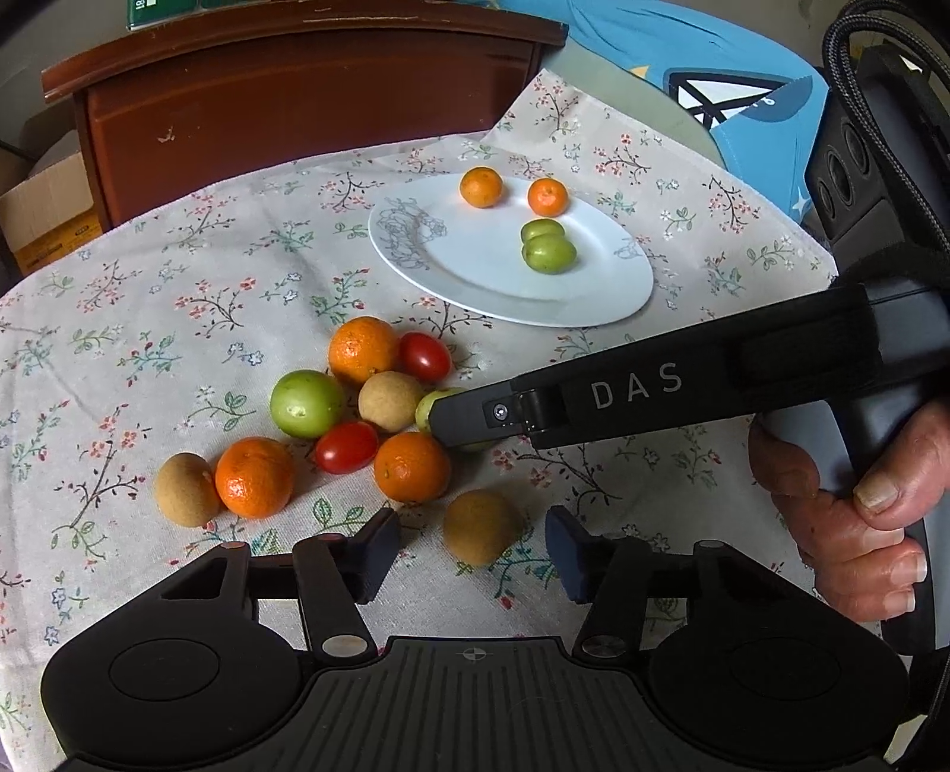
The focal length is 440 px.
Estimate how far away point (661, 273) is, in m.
0.321
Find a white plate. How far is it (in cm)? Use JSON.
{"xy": [460, 253], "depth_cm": 28.3}
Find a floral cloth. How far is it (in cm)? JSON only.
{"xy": [146, 347], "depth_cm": 19.9}
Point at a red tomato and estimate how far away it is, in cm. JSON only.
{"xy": [348, 449], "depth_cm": 17.1}
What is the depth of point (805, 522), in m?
0.105
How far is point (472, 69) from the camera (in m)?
0.348
